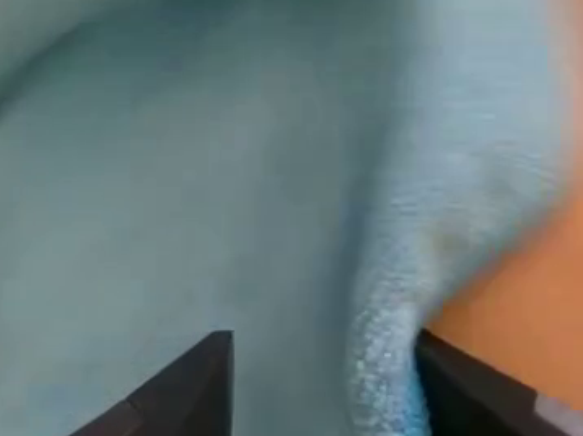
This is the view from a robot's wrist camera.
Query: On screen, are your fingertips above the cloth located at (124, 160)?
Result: No.
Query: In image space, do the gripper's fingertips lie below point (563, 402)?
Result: No.
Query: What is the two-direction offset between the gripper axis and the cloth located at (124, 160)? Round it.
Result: 0.05 m to the left; 0.03 m up.
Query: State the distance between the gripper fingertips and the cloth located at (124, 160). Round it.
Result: 0.08 m.
